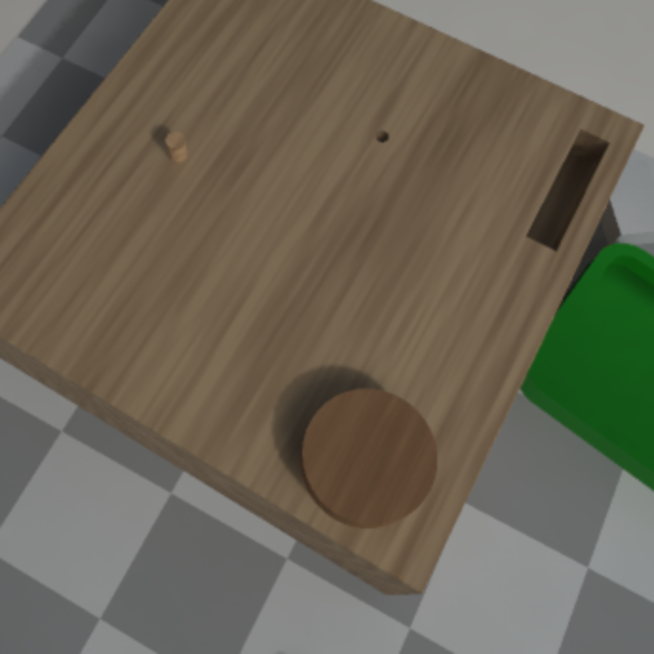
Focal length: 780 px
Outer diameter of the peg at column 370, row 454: 4.0 centimetres
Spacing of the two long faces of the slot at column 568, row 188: 1.2 centimetres
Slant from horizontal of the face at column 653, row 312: 0°
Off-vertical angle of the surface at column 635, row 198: 90°
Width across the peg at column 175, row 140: 0.7 centimetres
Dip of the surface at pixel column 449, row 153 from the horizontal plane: 0°
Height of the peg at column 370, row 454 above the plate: 1.3 centimetres
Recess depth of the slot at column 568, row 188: 1.5 centimetres
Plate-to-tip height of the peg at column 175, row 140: 1.0 centimetres
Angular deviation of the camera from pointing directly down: 20°
